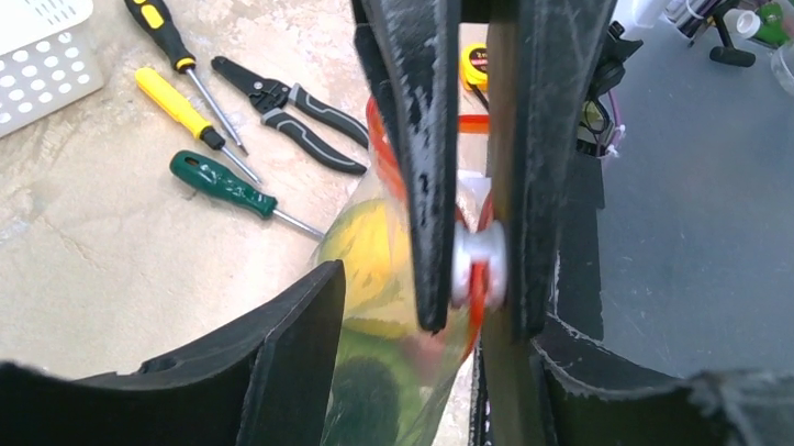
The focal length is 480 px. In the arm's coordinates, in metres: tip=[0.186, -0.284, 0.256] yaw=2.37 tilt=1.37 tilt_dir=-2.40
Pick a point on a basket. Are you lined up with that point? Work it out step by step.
Basket: at (32, 71)
Spot straight below the gripper: (411, 273)
Gap right in the image: about -0.239 m
Gap up in the image: about 0.188 m
Image right, in the arm's axes = (cos(yaw), sin(yaw)) = (cos(2.37), sin(2.37)) = (-0.717, 0.697)
Image up, in the arm's axes = (-sin(yaw), cos(yaw)) = (-0.697, -0.717)
Move = gap right * image right + gap up * image up = -0.239 * (-0.717, 0.697) + 0.188 * (-0.697, -0.717) = (0.040, -0.301) m
Target = tip + move = (0.186, -0.284) + (0.040, -0.301) = (0.226, -0.585) m
Length of the move = sqrt(0.040^2 + (-0.301)^2) = 0.304 m
Lined up (within 0.02 m)? 0.304 >= 0.02, so no
